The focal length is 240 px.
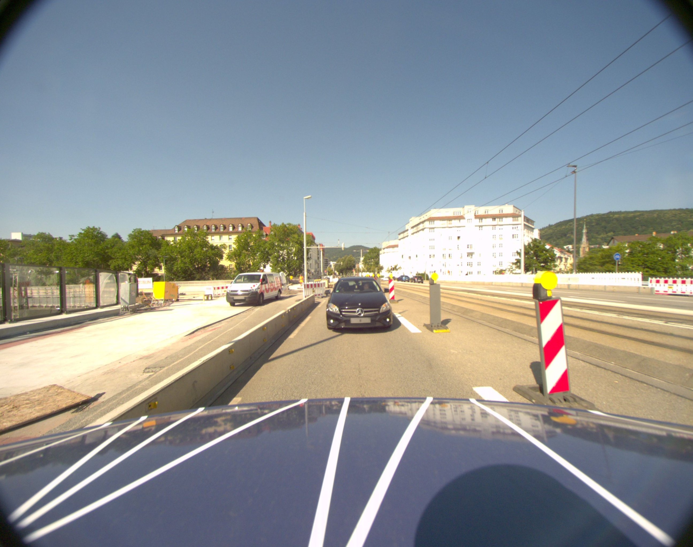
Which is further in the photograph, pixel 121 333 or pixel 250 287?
pixel 250 287

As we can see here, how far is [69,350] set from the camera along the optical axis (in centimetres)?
605

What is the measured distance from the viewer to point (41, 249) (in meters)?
70.4

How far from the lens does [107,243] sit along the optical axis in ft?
227

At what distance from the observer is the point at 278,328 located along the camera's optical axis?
248 inches

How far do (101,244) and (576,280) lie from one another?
101908mm

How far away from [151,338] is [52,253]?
10272 centimetres

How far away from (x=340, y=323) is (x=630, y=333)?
658cm

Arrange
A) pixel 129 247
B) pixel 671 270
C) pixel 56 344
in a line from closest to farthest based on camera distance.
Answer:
pixel 56 344 < pixel 671 270 < pixel 129 247

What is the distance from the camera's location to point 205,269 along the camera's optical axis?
66226 mm

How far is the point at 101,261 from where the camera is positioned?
67.9 m

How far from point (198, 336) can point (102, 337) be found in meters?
2.69

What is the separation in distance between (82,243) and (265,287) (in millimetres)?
88499

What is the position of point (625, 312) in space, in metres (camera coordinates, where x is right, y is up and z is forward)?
(9.34, -1.24, 8.19)

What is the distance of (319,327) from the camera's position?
7.70 meters

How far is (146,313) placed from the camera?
12.3 metres

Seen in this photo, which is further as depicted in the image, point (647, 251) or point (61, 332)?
point (647, 251)

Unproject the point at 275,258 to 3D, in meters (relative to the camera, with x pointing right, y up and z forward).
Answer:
(-18.14, 4.45, 60.93)

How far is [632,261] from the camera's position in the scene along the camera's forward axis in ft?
166

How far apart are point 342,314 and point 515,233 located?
87.8 meters

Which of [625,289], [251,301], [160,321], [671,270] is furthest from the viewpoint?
[671,270]

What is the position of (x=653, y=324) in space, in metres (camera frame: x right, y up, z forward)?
(7.94, -1.26, 6.32)
